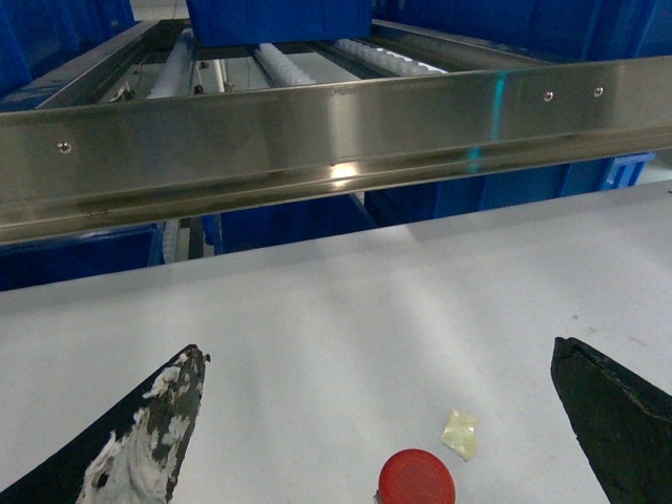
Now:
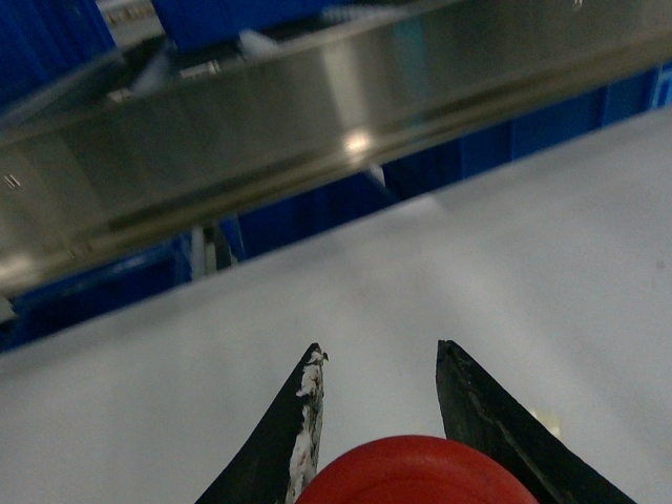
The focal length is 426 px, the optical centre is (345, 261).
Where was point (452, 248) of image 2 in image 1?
[416, 273]
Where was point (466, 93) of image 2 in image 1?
[451, 147]
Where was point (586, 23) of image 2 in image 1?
[554, 113]
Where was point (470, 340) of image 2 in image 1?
[418, 351]
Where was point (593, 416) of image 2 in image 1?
[503, 425]
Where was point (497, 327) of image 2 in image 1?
[441, 343]
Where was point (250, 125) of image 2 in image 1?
[270, 135]
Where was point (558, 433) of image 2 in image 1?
[472, 430]
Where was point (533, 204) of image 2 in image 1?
[490, 249]
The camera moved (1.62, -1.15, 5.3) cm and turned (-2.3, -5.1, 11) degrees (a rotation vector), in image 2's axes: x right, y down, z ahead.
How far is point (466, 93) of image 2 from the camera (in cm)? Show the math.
In image 1: (451, 147)
Lens distortion: small
Without the rotation = (451, 147) rotated by (2.3, 5.1, -11) degrees = (467, 103)
Parallax in y = 103 - 93 = 10 px
Pixels from centre = 103 - 261 = -158 px
Depth = (focal length * move down - pixels from centre * move ahead) / parallax = (426 * (-1.15) - (-158) * 5.3) / 10 = (-489.9 - (-837.4)) / 10 = 347.5 / 10 = 34.8 cm
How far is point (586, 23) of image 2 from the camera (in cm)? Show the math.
In image 1: (554, 113)
Lens distortion: small
Without the rotation = (554, 113) rotated by (2.3, 5.1, -11) degrees = (571, 43)
Parallax in y = 43 - 23 = 20 px
Pixels from centre = 43 - 261 = -218 px
Depth = (focal length * move down - pixels from centre * move ahead) / parallax = (426 * (-1.15) - (-218) * 5.3) / 20 = (-489.9 - (-1155.4)) / 20 = 665.5 / 20 = 33.3 cm
